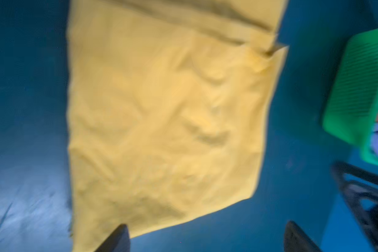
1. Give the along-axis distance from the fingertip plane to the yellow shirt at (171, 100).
Estimated 5 inches.
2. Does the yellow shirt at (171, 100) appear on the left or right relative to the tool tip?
Left.
